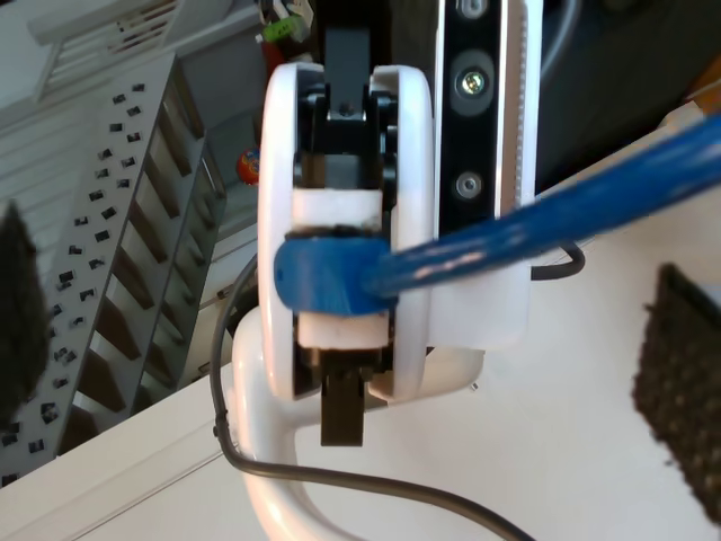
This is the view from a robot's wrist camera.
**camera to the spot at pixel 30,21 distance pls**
Around 10.3 ft

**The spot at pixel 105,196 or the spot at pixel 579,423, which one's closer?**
The spot at pixel 579,423

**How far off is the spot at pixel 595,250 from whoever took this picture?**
Around 6.1 ft

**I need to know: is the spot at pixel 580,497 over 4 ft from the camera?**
Yes

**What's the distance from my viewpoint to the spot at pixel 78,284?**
Around 11.5 ft

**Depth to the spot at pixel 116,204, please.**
Around 11.3 ft

